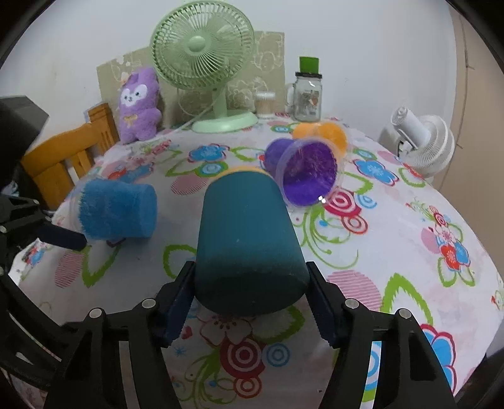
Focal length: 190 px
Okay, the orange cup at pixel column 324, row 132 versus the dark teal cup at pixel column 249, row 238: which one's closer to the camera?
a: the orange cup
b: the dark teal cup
b
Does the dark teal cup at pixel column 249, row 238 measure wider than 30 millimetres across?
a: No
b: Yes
b
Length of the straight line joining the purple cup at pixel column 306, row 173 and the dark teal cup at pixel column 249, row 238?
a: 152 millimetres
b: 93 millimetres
a
